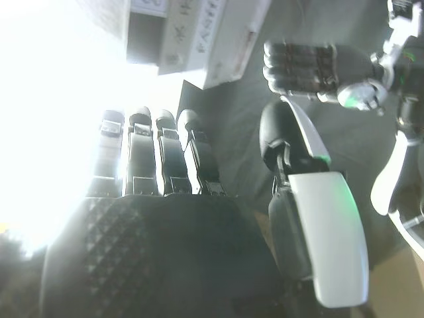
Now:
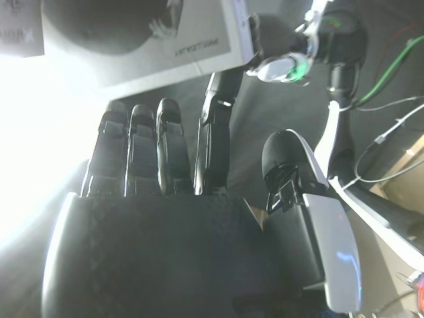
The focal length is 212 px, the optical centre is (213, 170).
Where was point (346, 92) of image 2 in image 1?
[417, 127]
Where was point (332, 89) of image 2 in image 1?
[401, 122]
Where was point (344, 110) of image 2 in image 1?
[412, 145]
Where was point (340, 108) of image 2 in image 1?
[408, 142]
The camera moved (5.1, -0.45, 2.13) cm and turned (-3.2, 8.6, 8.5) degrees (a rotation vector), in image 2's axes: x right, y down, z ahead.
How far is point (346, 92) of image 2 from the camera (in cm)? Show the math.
In image 1: (417, 127)
Lens distortion: too large to triangulate
Depth by eye ≈ 39.3 cm
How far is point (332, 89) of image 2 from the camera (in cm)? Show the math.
In image 1: (401, 122)
Lens distortion: too large to triangulate
Depth by eye ≈ 40.1 cm
